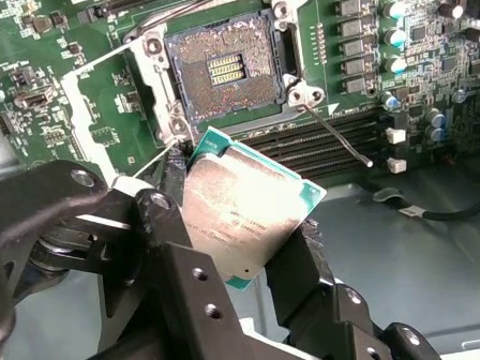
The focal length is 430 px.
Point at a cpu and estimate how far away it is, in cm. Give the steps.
Pixel: (245, 214)
Endpoints: (184, 184), (284, 240)
Apparent size = sqrt((284 - 184)^2 + (240 - 184)^2) = 115 px
Actual size: about 3.9 cm
Depth = focal length * actual size / apparent size = 430 * 3.9 / 115 = 14.6 cm
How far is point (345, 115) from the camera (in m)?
0.25
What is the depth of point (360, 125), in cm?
25.7
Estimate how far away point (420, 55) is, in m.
0.23
